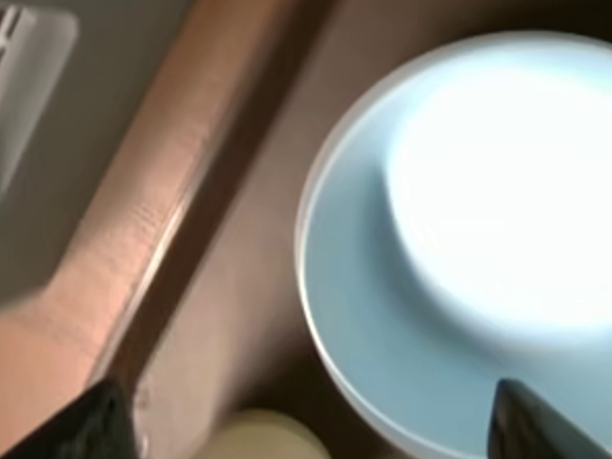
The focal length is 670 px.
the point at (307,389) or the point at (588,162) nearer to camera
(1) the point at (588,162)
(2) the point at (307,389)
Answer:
(1) the point at (588,162)
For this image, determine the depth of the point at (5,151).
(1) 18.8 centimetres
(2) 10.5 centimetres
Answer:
(1) 18.8 centimetres
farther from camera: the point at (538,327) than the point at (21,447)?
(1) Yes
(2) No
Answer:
(1) Yes
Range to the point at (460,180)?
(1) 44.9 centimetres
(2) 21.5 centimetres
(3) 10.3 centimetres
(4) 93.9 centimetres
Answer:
(2) 21.5 centimetres
